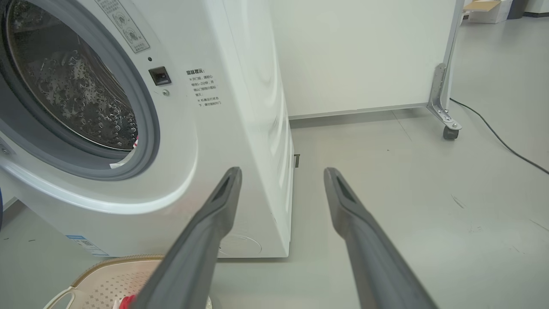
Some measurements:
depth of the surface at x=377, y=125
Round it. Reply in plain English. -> The camera sees the surface at x=377, y=125 at a depth of 34in.
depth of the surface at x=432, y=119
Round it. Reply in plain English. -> The camera sees the surface at x=432, y=119 at a depth of 32in.
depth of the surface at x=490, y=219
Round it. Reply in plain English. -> The camera sees the surface at x=490, y=219 at a depth of 19in.
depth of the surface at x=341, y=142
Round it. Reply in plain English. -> The camera sees the surface at x=341, y=142 at a depth of 32in.
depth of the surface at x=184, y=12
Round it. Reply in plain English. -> The camera sees the surface at x=184, y=12 at a depth of 8in.
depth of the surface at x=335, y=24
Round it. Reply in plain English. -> The camera sees the surface at x=335, y=24 at a depth of 27in.
